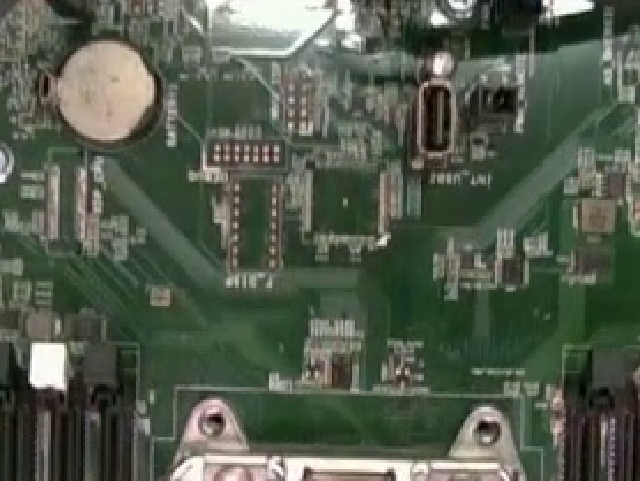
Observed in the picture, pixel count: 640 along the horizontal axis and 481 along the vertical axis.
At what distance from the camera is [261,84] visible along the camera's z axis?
0.189 m

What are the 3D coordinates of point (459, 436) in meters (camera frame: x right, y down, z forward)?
(0.028, 0.040, 0.184)

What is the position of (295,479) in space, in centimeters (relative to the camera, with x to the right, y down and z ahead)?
(-0.5, 4.8, 17.9)

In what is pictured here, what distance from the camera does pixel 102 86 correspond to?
0.183 meters

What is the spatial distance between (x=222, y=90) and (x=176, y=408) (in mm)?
66

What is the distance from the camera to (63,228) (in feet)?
0.614

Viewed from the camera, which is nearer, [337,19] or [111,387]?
[111,387]

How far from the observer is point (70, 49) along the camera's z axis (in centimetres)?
18.8

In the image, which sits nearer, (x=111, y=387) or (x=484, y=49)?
(x=111, y=387)

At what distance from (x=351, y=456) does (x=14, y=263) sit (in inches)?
3.12

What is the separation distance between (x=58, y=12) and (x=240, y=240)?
58mm

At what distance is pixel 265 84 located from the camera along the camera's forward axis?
0.189 metres

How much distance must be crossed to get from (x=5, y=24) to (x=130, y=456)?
3.64 inches

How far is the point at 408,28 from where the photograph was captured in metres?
0.190

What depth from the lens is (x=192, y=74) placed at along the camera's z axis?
0.189 m

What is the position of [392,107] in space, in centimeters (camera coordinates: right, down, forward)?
(1.5, -2.7, 18.9)

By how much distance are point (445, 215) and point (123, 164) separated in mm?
67

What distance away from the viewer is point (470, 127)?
7.42 inches

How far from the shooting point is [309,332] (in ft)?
0.611

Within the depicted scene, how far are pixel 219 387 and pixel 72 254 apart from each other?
41 mm
